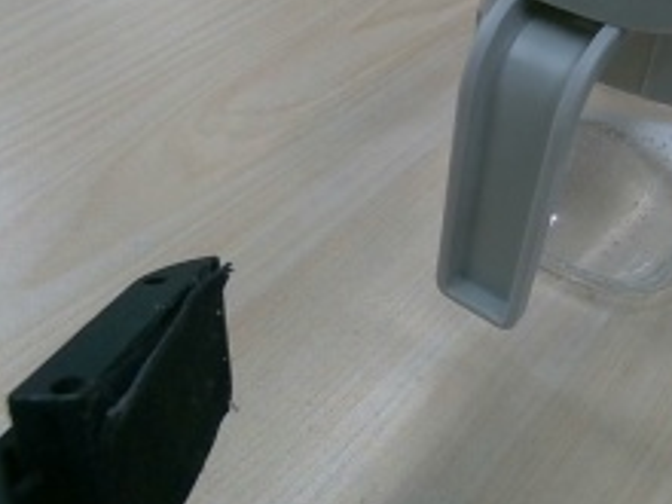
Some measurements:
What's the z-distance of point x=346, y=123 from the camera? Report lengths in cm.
Depth: 23.8 centimeters.
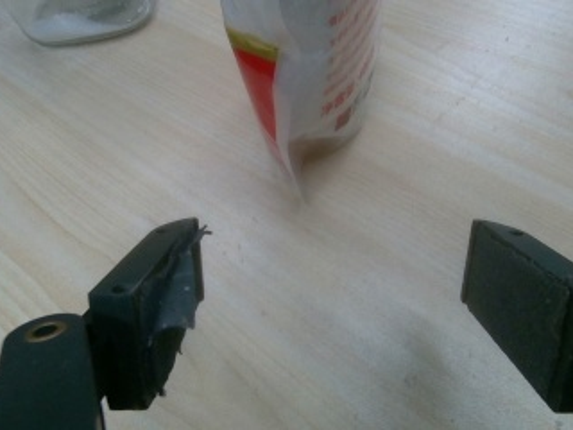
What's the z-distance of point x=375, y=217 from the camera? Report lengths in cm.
Depth: 15.0 centimeters.
